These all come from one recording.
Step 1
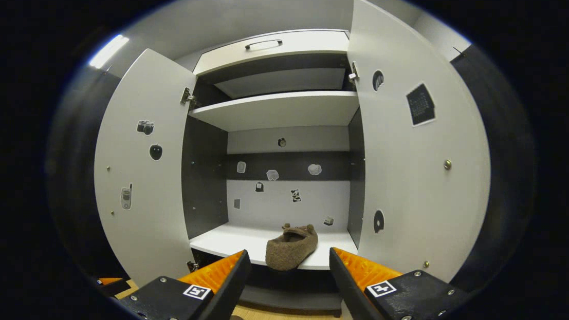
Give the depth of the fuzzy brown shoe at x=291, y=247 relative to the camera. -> 273mm
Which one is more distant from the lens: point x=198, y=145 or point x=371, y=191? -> point x=198, y=145
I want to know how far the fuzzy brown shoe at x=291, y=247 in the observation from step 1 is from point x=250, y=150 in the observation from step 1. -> 471mm
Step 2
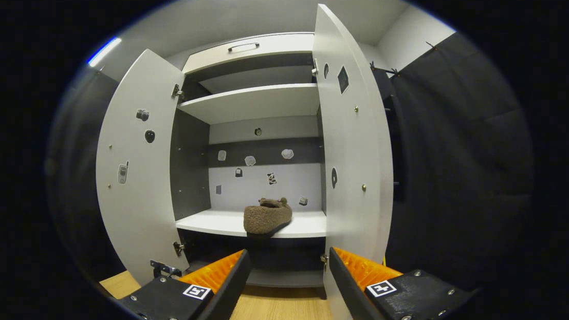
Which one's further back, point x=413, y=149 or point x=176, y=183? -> point x=413, y=149
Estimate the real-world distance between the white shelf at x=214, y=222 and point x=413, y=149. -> 992mm
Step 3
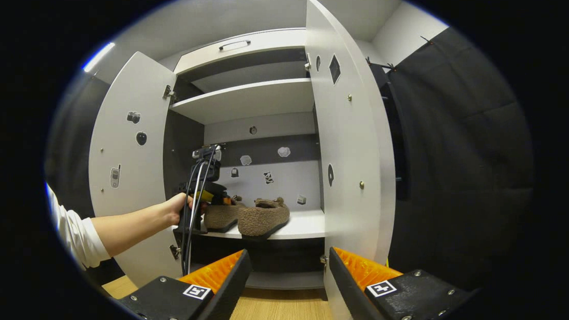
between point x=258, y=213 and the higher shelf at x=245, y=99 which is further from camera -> the higher shelf at x=245, y=99
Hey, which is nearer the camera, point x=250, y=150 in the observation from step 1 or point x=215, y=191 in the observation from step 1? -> point x=215, y=191 in the observation from step 1
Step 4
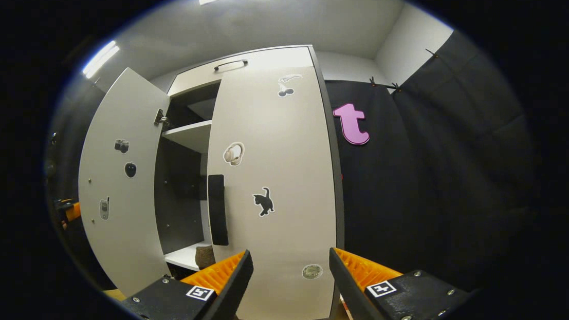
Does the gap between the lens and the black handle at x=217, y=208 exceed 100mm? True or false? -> true
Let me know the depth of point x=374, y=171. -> 669mm
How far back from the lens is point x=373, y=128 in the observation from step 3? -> 108mm
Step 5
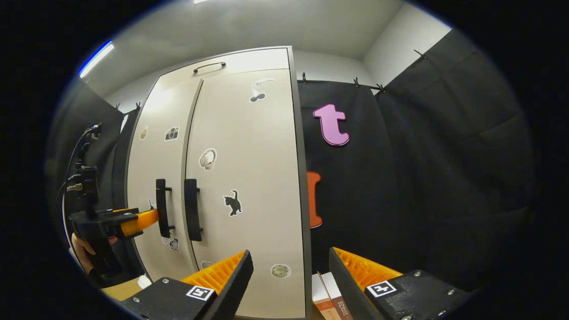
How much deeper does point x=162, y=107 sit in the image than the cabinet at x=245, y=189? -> 63mm
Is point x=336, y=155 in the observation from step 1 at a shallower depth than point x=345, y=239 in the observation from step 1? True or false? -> false
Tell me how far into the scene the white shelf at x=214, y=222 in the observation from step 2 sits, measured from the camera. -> 456mm
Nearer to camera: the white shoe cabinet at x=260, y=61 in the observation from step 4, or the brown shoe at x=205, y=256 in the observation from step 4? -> the brown shoe
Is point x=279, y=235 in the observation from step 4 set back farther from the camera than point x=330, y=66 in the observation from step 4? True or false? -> false
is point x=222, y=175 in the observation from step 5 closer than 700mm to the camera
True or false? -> true
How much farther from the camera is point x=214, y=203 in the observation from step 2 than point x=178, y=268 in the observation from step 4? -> 323mm
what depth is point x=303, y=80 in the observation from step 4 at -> 380mm
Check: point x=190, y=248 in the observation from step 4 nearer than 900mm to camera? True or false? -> true
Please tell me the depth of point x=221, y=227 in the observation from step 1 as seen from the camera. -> 549mm
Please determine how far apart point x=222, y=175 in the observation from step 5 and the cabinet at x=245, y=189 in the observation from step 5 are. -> 63mm
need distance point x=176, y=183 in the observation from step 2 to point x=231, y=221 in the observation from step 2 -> 235mm
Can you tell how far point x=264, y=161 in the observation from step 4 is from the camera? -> 325mm
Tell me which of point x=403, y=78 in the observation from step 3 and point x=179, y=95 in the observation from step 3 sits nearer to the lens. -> point x=179, y=95 in the observation from step 3
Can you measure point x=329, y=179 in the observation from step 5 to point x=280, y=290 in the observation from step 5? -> 550mm
